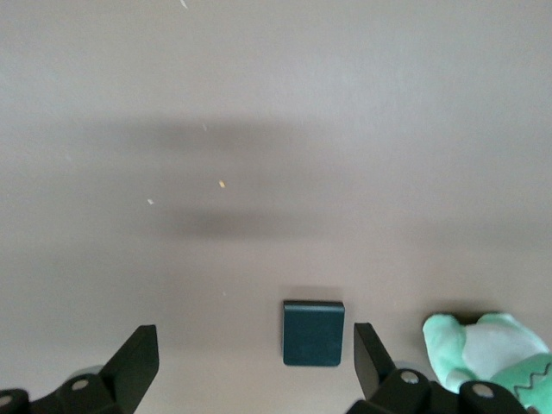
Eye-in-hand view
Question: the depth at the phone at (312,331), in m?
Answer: 0.395 m

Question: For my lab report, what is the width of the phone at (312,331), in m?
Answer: 0.071 m

